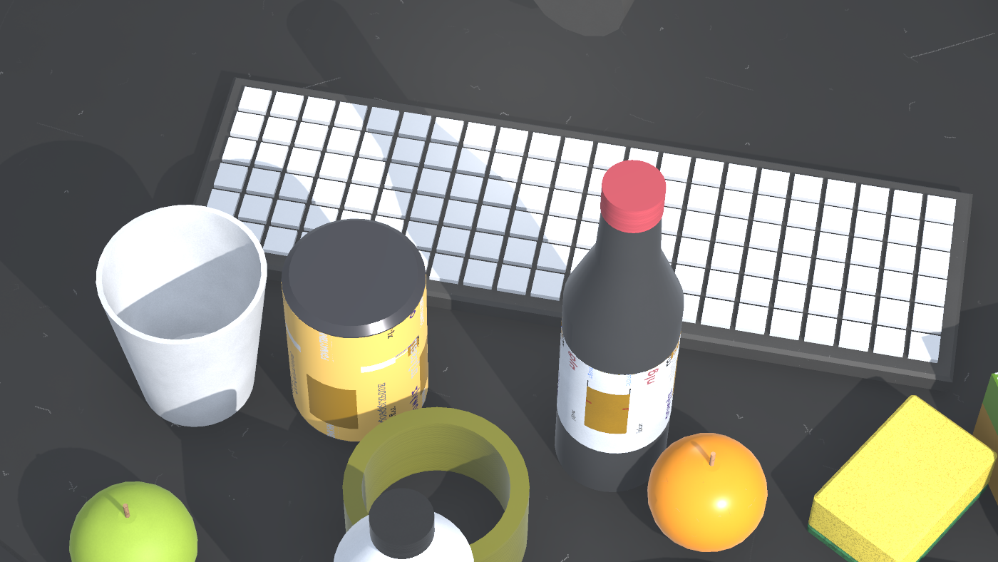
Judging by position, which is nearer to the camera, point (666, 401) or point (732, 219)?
point (666, 401)

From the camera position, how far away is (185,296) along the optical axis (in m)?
1.40

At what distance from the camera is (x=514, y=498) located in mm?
1312

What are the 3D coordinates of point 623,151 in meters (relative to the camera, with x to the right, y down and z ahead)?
(0.071, -0.074, 1.479)

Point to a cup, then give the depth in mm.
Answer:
(184,298), 1399 mm

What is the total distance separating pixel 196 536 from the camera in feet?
4.31

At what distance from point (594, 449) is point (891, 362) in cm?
18.1

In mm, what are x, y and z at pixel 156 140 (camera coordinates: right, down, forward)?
(-200, -82, 1502)

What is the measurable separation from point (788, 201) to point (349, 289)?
11.41 inches

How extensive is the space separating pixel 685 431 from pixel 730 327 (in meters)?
0.07

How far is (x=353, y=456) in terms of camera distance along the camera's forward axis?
4.348 ft

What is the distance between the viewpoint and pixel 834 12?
61.56 inches

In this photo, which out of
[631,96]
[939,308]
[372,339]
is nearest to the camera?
[372,339]

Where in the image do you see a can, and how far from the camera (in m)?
(356, 326), 1.297 m

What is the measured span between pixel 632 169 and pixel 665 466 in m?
0.19

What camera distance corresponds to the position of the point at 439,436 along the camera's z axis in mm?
1348

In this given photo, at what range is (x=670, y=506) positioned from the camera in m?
1.31

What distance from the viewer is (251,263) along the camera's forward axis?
4.428ft

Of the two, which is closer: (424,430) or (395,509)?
(395,509)
